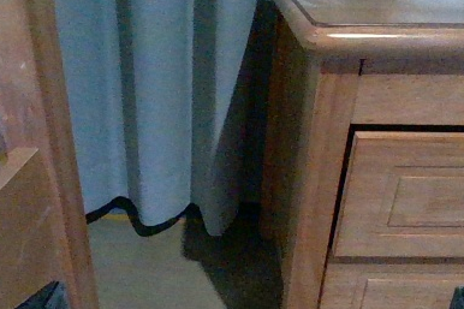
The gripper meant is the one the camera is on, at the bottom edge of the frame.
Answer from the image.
[request] Should the end effector go left or right so it's aligned with the pulled-out drawer at pixel (423, 194)?
[reply] right
[request] how far forward must the claw go to be level with the pulled-out drawer at pixel (423, 194)
(Unit: centimetres)
[reply] 32.7 cm
